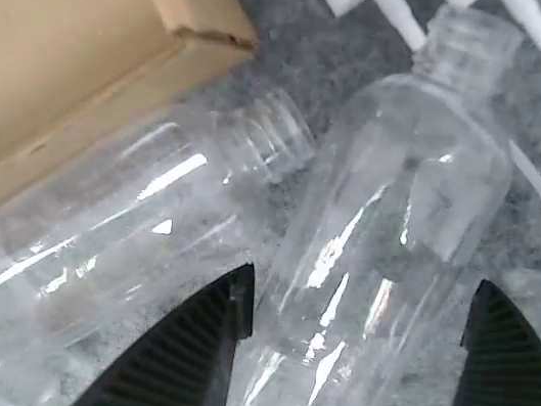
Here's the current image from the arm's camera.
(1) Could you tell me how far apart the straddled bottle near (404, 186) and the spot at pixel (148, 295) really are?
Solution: They're about 90 mm apart.
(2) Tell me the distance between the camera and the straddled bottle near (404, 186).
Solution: Its depth is about 128 mm.
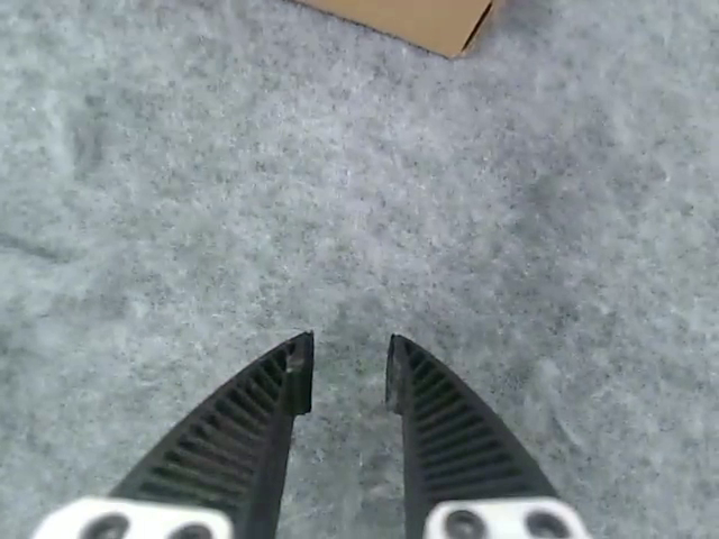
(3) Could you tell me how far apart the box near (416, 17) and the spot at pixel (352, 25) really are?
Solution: They're about 22 mm apart.
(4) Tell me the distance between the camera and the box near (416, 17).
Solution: Its depth is about 149 mm.
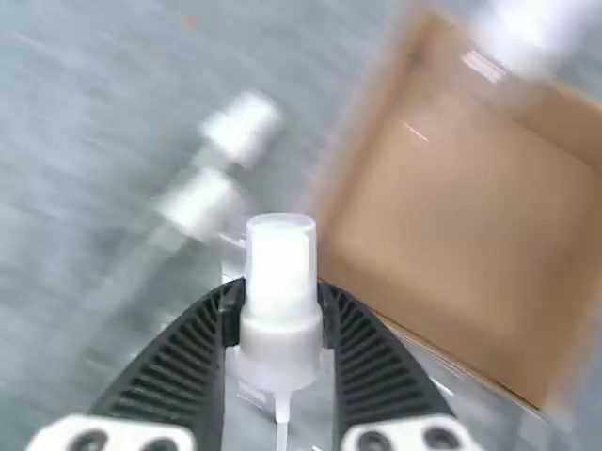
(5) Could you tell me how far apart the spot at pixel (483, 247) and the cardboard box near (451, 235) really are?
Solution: They're about 24 mm apart.
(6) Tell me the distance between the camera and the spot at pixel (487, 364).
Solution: Its depth is about 299 mm.
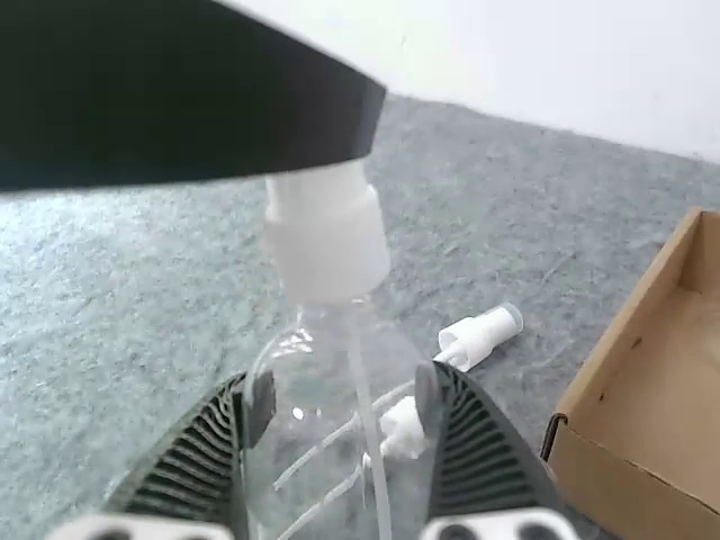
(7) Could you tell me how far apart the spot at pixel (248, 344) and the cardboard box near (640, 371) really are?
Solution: They're about 204 mm apart.
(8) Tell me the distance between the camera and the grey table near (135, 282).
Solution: Its depth is about 329 mm.
